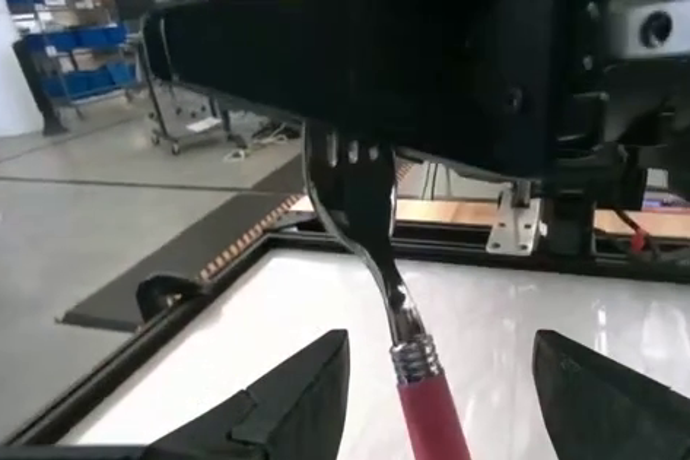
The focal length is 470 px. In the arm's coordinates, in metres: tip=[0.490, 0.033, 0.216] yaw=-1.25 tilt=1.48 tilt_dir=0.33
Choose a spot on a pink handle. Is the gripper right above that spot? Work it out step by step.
Pink handle: pixel (435, 432)
Spot straight below the gripper: (444, 448)
Offset right in the picture ≈ -0.002 m
Offset up in the picture ≈ 0.003 m
Picture right, in the arm's axes = (cos(yaw), sin(yaw)) = (cos(-1.25), sin(-1.25)) = (0.315, -0.949)
Picture up, in the arm's axes = (-sin(yaw), cos(yaw)) = (0.949, 0.315)
Move = offset right × picture right + offset up × picture up = -0.002 × (0.315, -0.949) + 0.003 × (0.949, 0.315) = (0.002, 0.003) m
New position = tip + move = (0.490, 0.033) + (0.002, 0.003) = (0.492, 0.036) m
Distance to move = √(0.002² + 0.003²) = 0.004 m
Lined up (within 0.02 m)? 0.004 < 0.02, so yes
